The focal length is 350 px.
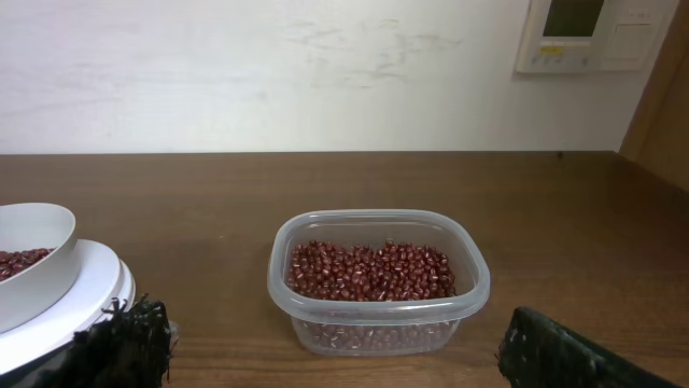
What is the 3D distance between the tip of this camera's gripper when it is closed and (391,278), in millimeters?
204

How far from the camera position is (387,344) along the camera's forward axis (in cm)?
25.9

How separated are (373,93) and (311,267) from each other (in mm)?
381

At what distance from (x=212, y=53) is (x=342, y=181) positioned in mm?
282

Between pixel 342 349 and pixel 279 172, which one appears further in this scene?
pixel 279 172

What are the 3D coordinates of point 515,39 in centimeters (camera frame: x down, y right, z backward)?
(-24.5, 27.6, -55.2)

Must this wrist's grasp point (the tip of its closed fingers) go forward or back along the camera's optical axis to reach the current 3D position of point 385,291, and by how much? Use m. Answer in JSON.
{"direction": "forward", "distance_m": 0.187}

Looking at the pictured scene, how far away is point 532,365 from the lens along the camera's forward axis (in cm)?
8.2

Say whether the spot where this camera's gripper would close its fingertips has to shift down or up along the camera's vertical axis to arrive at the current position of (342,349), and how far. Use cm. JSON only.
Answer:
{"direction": "down", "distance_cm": 8.3}

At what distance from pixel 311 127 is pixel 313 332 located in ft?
1.358

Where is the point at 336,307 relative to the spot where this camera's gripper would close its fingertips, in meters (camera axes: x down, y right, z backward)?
(0.038, -0.003, -0.128)

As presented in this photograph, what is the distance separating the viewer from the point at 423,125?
614mm

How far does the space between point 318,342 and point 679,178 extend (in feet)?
2.127

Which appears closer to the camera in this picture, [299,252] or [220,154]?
[299,252]

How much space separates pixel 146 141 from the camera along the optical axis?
59.9 cm

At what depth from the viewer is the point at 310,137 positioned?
0.613 m

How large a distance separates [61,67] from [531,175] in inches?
29.79

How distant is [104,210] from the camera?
450mm

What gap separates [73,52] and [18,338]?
0.464 m

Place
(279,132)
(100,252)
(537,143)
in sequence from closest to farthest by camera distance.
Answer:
(100,252)
(279,132)
(537,143)

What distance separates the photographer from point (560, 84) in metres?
0.592

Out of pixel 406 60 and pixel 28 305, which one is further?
pixel 406 60

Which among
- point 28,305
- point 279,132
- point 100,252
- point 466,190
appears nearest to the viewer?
point 28,305

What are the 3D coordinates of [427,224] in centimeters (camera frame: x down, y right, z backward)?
(2.8, 7.7, -31.4)

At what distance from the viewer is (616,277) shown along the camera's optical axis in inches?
14.10

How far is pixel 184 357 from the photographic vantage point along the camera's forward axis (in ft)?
0.891

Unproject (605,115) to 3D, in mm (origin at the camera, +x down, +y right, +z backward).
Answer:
(-140, 477, -625)
